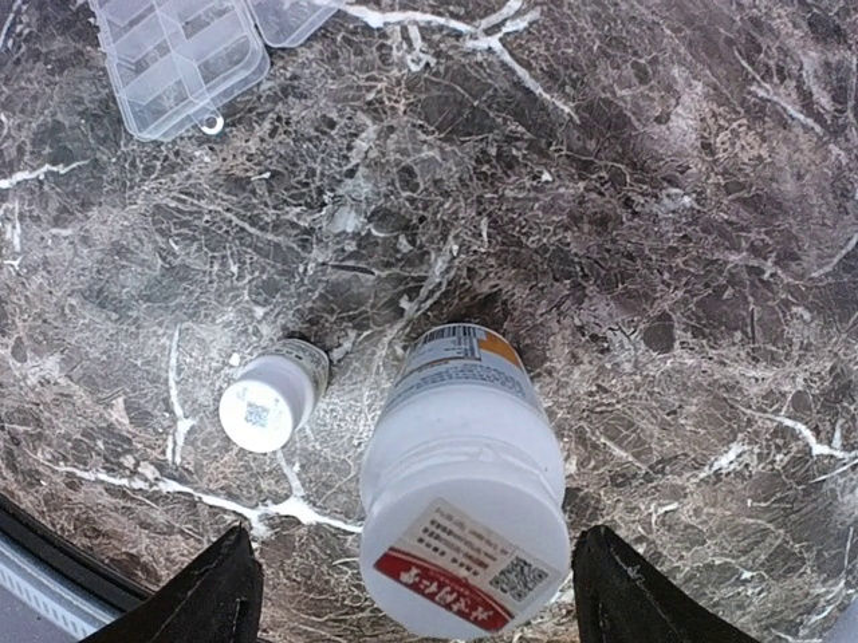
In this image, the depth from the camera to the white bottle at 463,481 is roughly 73 millimeters.
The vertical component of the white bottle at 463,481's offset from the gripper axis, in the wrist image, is 32 millimeters up.
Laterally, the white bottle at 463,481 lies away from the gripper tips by 7 millimeters right.
